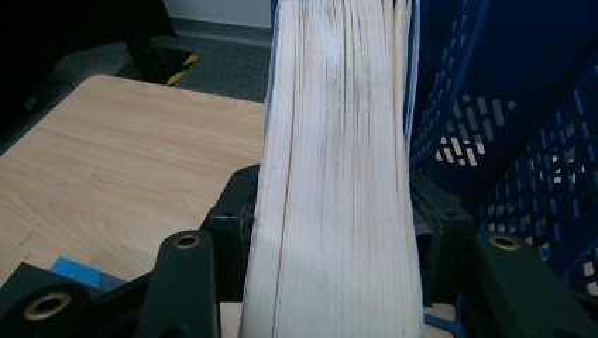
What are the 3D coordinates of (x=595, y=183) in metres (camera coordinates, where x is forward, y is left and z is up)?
(0.154, -0.150, -0.008)

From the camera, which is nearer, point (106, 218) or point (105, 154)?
point (106, 218)

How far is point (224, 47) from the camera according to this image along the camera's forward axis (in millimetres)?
1597

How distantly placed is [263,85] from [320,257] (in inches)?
54.56

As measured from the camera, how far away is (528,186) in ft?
0.724

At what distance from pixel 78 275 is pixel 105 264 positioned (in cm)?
4.3

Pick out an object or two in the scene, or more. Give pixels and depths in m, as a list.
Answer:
- thick white-paged book (339, 183): 0.077 m

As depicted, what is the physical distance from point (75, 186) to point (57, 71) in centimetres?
160.3

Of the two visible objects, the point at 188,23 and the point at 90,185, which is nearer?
the point at 90,185

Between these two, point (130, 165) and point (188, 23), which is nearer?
point (130, 165)

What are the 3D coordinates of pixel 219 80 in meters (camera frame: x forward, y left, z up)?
(1.443, 0.371, 0.414)

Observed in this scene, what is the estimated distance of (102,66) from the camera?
1.570 meters

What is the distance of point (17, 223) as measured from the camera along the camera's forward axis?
0.372 m

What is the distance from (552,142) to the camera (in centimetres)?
20.1

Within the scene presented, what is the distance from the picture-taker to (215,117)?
1.465 ft

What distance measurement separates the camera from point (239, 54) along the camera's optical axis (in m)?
1.551

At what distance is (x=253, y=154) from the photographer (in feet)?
1.315

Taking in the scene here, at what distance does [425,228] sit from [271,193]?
0.127 ft
